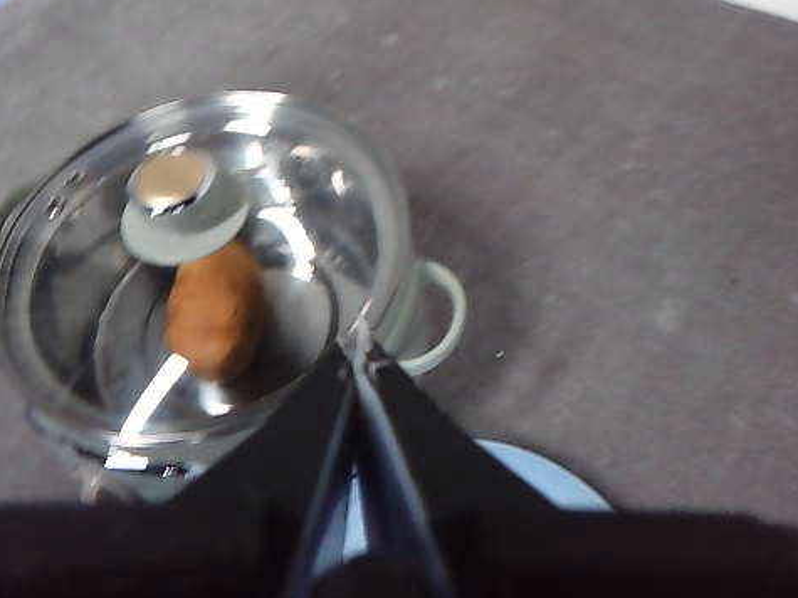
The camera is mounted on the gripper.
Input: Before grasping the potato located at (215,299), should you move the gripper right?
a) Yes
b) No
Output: b)
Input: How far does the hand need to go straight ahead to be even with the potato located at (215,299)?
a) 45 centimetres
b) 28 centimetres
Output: b)
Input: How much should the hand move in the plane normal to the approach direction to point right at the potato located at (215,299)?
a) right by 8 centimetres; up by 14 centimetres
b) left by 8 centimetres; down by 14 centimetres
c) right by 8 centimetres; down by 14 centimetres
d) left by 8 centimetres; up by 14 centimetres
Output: b)
